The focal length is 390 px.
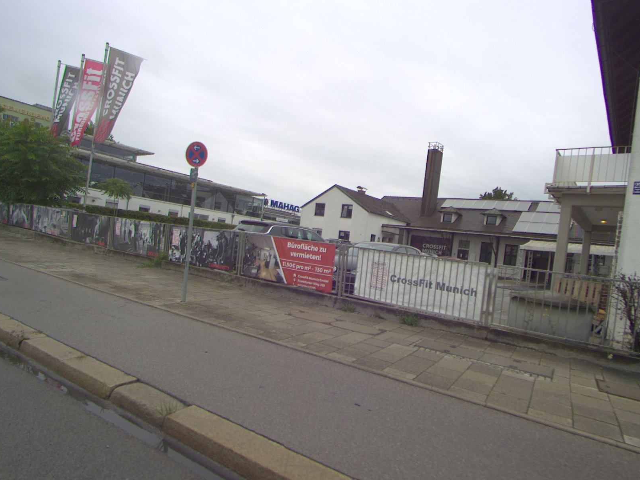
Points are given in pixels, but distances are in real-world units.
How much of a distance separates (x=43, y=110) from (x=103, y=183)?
63.7 meters

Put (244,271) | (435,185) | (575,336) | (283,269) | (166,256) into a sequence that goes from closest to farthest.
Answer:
1. (575,336)
2. (283,269)
3. (244,271)
4. (166,256)
5. (435,185)

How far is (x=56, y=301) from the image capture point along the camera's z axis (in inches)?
253

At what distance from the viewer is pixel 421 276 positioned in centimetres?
697

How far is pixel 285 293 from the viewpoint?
8487 millimetres

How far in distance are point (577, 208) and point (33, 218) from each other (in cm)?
1979

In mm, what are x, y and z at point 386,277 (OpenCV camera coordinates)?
(1250, 667, 7351)

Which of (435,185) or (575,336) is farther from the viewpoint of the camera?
(435,185)

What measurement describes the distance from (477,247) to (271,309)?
39628mm

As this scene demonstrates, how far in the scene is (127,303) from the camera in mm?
6581

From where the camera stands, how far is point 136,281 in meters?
8.93

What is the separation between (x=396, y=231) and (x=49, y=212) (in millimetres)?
35640

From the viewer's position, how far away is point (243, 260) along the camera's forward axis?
9.40m

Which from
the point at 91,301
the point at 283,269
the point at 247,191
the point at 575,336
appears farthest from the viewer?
the point at 247,191

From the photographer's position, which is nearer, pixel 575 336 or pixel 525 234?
pixel 575 336

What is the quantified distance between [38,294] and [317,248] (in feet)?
16.2

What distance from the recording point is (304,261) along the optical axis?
8.34m

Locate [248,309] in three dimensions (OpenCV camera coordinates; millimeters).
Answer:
(-1256, 1186, 7001)

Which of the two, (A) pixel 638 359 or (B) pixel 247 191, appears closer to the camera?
(A) pixel 638 359

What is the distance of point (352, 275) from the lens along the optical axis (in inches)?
302

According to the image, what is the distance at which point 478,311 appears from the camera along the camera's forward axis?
643 centimetres

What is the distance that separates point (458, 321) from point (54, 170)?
16.5 metres

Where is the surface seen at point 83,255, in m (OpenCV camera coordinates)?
(-7.63, 0.48, 13.11)
